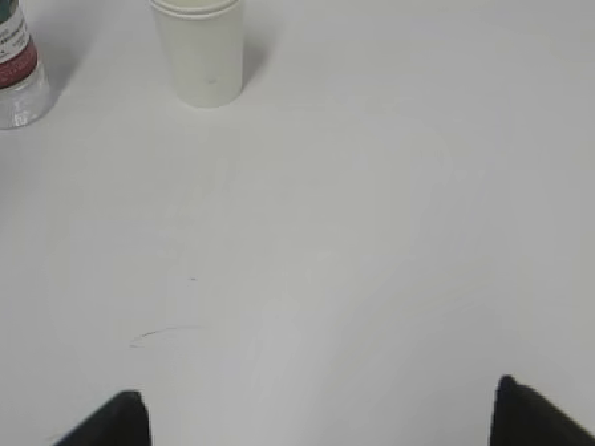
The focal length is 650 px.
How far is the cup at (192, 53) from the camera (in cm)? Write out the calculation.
Actual size ≈ 5.6 cm
Edge pixels: (165, 53), (243, 53)
Size in the image = 243 − 165 = 78 px
Distance = focal length × actual size / size in the image = 650 × 5.6 / 78 = 46.7 cm
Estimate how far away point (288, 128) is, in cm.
50.1
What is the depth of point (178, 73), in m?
0.489
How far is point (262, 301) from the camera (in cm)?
40.6
